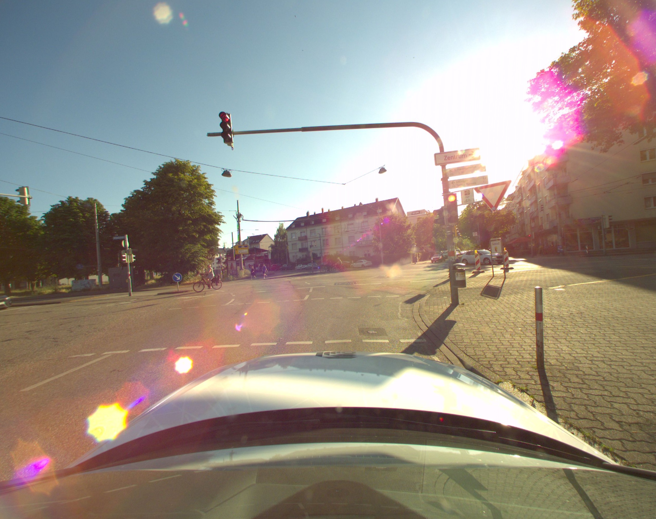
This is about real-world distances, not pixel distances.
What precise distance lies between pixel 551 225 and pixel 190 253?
49.5 m

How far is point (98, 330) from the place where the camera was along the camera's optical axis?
7036 millimetres

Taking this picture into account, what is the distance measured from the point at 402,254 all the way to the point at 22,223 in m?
56.4

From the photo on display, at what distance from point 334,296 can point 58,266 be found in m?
46.7

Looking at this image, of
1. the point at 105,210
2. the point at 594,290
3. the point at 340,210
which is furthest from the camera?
the point at 340,210

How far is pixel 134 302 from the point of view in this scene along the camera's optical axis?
503 inches

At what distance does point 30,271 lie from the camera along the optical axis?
35.0 meters

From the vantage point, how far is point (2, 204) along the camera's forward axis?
3327cm

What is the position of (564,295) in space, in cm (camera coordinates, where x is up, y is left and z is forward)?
(-99, -621, 658)

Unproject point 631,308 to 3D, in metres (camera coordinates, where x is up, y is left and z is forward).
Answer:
(-0.98, -5.97, 4.90)

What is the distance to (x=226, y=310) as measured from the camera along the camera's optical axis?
824 cm

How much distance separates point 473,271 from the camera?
51.9 feet

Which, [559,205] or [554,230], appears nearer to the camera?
[559,205]

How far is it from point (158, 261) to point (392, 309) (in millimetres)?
36046

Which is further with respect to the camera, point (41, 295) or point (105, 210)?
point (105, 210)

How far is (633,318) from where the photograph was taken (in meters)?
4.31

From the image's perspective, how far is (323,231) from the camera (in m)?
79.1

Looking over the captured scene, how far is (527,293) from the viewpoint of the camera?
7214mm

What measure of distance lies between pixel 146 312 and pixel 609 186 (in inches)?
1851

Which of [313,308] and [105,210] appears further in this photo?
[105,210]

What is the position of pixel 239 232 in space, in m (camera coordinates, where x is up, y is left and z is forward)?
(3.38, 12.61, 33.06)

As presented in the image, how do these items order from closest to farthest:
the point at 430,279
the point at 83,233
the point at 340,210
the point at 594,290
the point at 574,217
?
the point at 594,290 < the point at 430,279 < the point at 574,217 < the point at 83,233 < the point at 340,210

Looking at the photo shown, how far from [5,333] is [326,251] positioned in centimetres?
6775
